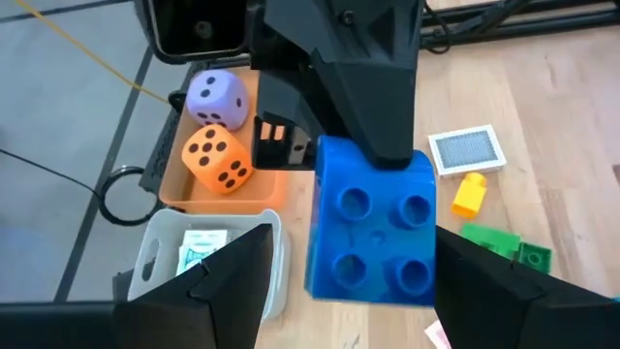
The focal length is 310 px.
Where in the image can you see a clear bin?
(159, 257)

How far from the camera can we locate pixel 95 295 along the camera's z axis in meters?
1.426

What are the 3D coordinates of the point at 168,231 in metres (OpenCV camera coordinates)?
(-0.211, 0.078, 0.456)

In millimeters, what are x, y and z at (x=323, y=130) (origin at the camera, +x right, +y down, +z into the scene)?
(4, -17, 110)

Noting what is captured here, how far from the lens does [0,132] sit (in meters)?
2.069

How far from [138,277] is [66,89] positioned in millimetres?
2355

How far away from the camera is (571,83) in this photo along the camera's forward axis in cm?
47.5

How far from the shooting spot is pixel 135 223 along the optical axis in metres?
1.507

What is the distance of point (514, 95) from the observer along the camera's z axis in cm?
48.7

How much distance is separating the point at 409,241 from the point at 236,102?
502 millimetres

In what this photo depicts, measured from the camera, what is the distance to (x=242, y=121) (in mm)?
563

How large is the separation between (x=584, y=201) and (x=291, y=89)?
0.459 metres

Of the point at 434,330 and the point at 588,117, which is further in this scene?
the point at 588,117

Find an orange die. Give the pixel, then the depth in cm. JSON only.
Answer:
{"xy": [218, 159], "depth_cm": 45.3}

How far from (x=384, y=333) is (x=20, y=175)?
2359 mm

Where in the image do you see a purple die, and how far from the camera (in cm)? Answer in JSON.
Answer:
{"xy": [215, 97], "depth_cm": 50.9}

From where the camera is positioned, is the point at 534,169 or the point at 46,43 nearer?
the point at 534,169

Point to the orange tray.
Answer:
(184,198)

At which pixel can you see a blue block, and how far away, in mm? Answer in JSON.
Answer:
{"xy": [373, 223], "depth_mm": 82}

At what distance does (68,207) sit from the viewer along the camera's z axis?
167.4cm

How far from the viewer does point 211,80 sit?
53.4cm
